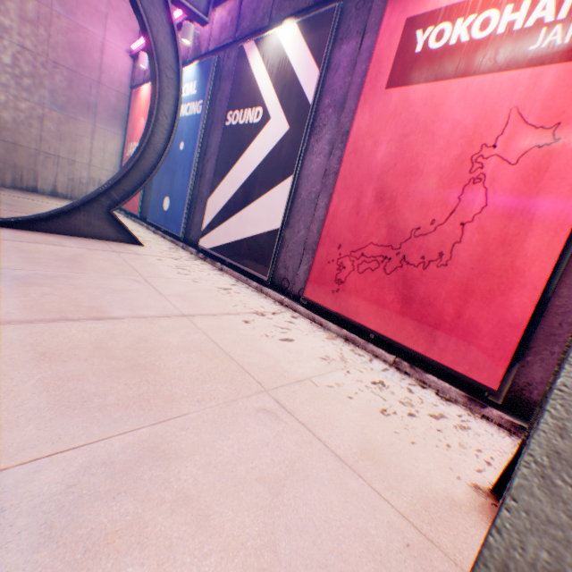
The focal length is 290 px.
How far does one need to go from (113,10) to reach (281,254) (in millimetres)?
12488

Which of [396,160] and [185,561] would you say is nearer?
[185,561]

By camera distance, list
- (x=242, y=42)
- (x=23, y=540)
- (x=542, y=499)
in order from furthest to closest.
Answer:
(x=242, y=42), (x=23, y=540), (x=542, y=499)

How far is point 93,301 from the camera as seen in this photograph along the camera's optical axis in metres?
3.02

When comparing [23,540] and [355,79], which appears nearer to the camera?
[23,540]

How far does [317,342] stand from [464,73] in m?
3.36

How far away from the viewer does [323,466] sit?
5.54 feet

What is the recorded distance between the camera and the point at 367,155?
380cm

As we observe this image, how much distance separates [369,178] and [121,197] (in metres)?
5.00

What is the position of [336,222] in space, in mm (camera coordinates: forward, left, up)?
(4109, -726, 905)

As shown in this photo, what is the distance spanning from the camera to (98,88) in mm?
10820

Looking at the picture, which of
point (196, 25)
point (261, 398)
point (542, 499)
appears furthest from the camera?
point (196, 25)

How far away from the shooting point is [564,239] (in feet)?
8.04

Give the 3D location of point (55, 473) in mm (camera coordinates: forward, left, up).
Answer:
(1255, 1010, -822)

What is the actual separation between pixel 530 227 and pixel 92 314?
417 cm

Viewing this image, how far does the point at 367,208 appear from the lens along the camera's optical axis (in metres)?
3.77

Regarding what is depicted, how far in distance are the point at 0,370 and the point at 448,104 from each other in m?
4.54

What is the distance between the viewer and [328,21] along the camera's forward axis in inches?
171

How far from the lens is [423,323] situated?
10.6ft

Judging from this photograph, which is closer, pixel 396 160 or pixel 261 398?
pixel 261 398

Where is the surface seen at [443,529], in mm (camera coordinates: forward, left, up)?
(1491, -822, -1270)

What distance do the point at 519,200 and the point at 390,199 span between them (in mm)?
1285

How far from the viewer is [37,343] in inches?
82.4
